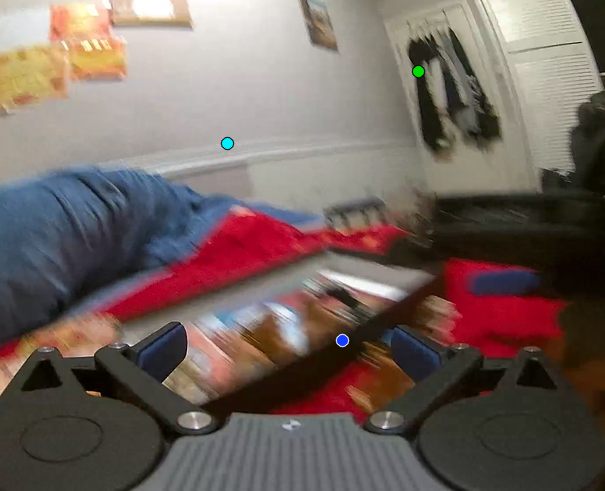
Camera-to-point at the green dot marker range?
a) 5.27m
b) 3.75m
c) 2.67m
c) 2.67m
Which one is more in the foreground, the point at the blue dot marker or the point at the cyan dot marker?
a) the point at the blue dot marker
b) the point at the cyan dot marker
a) the point at the blue dot marker
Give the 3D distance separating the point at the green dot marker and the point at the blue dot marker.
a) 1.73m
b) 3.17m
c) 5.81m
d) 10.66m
b) 3.17m
